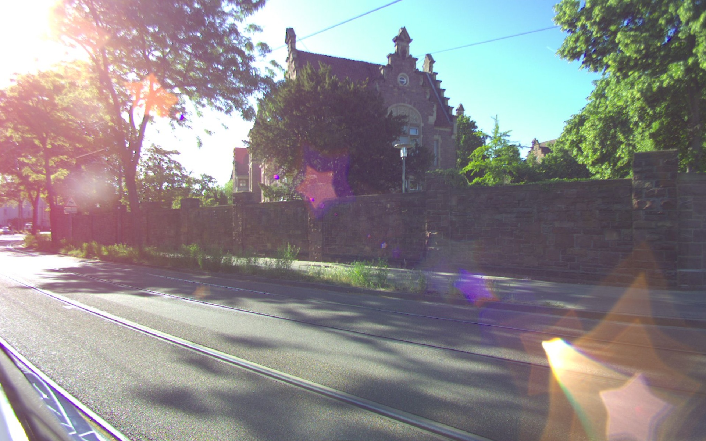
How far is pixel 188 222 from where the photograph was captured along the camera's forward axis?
19286 mm

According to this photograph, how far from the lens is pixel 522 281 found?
8668 mm

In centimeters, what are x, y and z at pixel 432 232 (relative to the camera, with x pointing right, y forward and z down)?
(244, 1049, 38)

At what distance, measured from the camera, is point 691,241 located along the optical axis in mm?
7198

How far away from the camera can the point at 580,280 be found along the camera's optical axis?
8299mm

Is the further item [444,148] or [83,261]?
[444,148]

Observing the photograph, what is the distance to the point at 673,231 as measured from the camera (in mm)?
7307

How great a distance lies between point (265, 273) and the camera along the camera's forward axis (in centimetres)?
1053

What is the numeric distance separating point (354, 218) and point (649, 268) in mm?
7762

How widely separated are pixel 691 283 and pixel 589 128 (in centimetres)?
1127

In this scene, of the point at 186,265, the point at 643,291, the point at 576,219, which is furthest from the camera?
the point at 186,265

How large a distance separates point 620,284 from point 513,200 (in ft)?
9.28

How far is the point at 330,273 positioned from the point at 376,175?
9886mm

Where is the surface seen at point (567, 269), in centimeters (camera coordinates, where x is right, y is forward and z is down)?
(510, 849, 112)

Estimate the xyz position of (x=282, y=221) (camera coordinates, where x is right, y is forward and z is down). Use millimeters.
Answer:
(-2601, 14688, 66)

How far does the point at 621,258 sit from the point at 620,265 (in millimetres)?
166

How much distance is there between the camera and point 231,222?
16830 millimetres

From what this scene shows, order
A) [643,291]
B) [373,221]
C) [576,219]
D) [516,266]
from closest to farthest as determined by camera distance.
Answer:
[643,291] < [576,219] < [516,266] < [373,221]

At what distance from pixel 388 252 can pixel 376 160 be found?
10467 mm

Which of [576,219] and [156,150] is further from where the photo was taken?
[156,150]

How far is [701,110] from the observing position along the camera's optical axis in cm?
1427

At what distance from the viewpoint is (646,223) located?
7.56 metres
